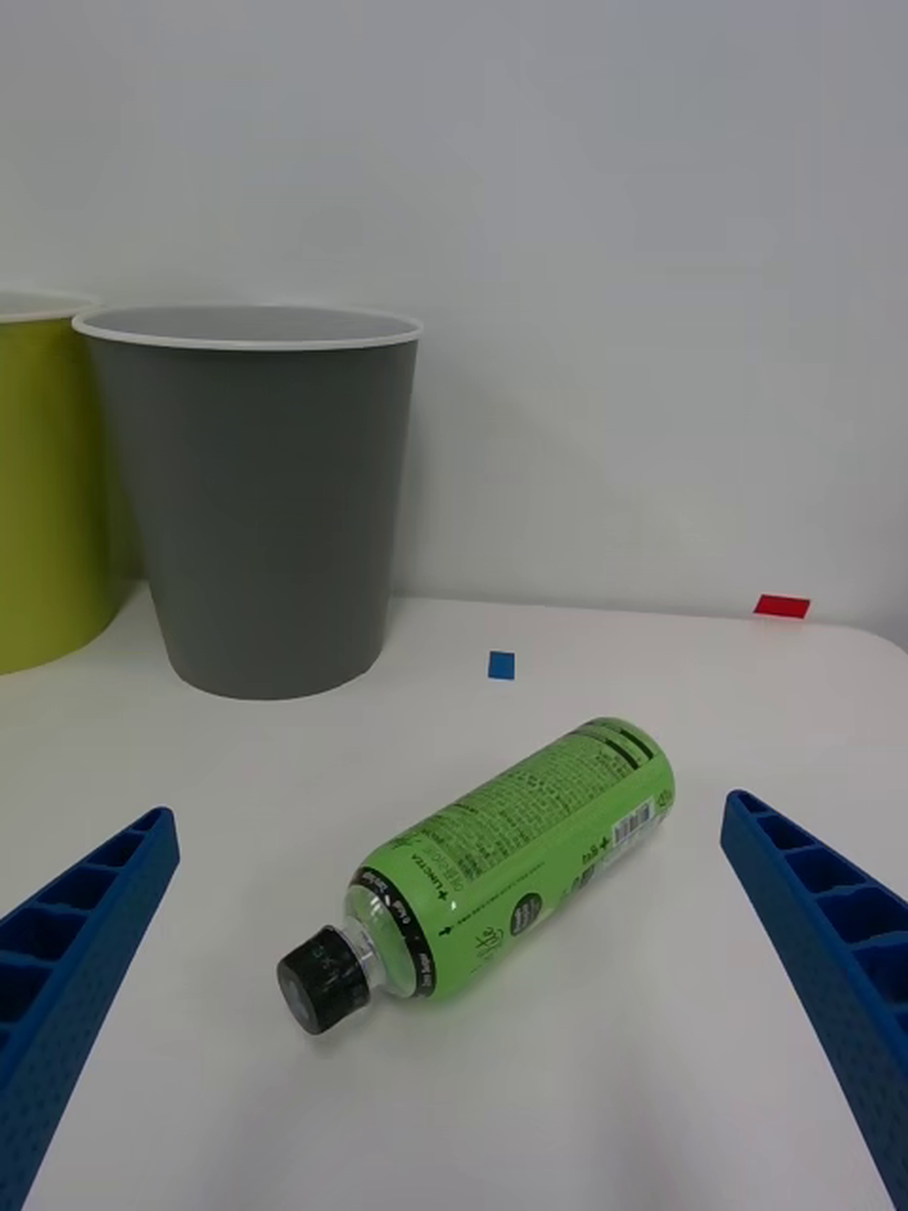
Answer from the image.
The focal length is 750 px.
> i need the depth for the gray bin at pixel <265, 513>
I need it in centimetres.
42.4 centimetres.
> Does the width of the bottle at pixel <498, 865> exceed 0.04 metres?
yep
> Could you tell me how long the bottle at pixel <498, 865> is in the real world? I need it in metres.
Probably 0.204 metres.
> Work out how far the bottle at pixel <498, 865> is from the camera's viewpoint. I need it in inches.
11.8 inches, roughly.
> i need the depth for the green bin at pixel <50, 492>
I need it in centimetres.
I'd say 47.5 centimetres.
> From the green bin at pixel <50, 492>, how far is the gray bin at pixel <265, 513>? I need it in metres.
I'd say 0.161 metres.
